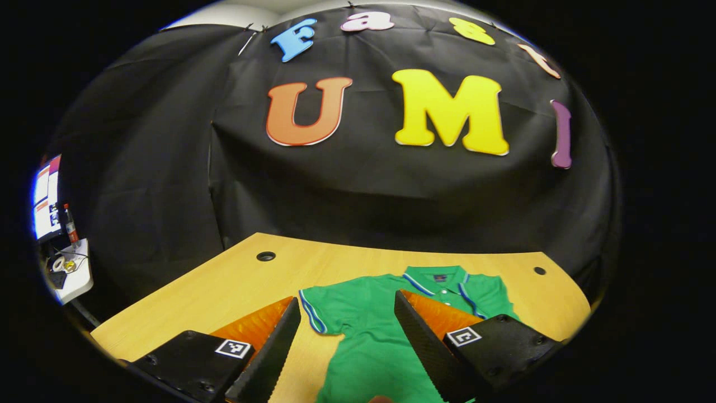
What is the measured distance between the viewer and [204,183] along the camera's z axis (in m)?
0.559

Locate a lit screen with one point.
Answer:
(45, 201)

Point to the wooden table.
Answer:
[224, 290]

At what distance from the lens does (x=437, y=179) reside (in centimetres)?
50.2

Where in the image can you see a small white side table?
(72, 274)

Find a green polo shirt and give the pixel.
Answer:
(369, 330)
